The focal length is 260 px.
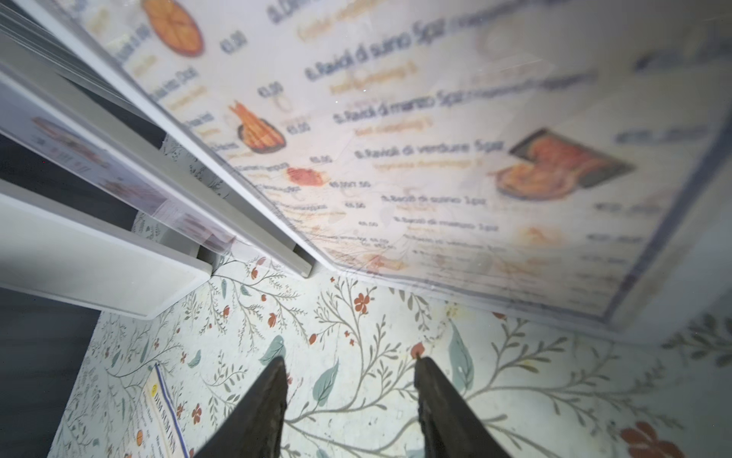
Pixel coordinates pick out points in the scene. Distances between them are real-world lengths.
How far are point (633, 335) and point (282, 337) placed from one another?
0.212 m

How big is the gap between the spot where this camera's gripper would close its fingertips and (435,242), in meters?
0.055

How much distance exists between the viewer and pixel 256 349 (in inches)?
9.15

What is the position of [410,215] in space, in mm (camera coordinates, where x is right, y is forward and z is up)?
(20, 95, 3)

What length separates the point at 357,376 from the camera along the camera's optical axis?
6.68 inches

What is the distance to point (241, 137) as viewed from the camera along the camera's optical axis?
0.096 meters

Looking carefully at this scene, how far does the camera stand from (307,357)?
0.198 m

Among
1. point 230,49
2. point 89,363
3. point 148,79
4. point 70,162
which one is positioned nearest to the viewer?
point 230,49

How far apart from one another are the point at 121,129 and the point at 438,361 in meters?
0.190

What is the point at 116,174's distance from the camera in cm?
16.8

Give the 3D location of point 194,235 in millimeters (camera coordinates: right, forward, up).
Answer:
(-160, 256, -10)

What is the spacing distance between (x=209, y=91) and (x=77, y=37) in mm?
47

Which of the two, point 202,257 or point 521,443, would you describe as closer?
point 521,443

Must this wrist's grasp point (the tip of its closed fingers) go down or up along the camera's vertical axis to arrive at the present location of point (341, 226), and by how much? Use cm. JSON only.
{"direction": "up", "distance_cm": 5.0}

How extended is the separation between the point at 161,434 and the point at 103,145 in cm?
30.8

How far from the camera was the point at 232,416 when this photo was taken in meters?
0.067

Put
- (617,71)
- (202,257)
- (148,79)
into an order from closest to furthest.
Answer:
1. (617,71)
2. (148,79)
3. (202,257)

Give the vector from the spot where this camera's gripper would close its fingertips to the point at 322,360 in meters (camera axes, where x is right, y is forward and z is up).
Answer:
(-0.024, 0.094, -0.042)

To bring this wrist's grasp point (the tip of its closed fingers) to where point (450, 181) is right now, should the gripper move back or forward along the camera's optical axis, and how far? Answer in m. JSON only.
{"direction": "back", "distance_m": 0.021}

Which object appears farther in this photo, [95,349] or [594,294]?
[95,349]

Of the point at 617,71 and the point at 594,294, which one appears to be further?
the point at 594,294

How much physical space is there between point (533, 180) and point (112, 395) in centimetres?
56.8

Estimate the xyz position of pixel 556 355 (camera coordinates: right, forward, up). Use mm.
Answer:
(93, 118, -56)

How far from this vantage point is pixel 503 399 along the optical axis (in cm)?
12.4

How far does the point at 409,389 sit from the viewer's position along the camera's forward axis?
14.9 centimetres

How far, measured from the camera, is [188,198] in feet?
0.470

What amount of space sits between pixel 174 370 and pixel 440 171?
371 mm
